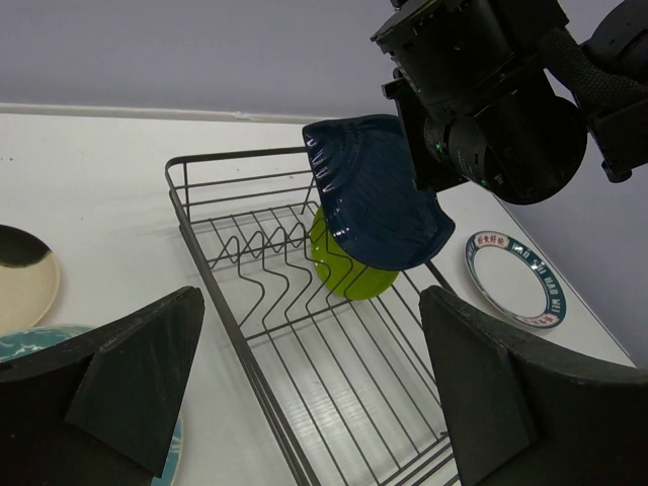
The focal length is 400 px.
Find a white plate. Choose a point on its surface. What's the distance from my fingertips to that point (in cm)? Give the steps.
Where the fingertips would meet: at (311, 292), depth ≈ 14.9 cm
White plate: at (507, 270), depth ≈ 69.4 cm
Forward = object depth − fingertip depth = 69.4 − 14.9 = 54.5 cm
Right of the fingertips ≈ 32.4 cm
Down from the fingertips ≈ 2.3 cm
Total distance = √(forward² + right² + down²) = √(54.5² + 32.4² + 2.3²) = 63.4 cm
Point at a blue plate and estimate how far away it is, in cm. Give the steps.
Location: (390, 225)
Edge pixels: (335, 121), (413, 267)
Size in the image = √((413 − 335)² + (267 − 121)²) = 166 px
Real size ≈ 18.1 cm
Depth = focal length × real size / size in the image = 400 × 18.1 / 166 = 43.6 cm
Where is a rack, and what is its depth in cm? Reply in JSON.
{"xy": [336, 367], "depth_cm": 45.7}
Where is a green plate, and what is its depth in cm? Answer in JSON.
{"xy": [351, 280], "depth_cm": 50.2}
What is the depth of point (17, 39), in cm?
49.9
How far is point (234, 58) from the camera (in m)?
0.637
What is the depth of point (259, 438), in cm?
38.2
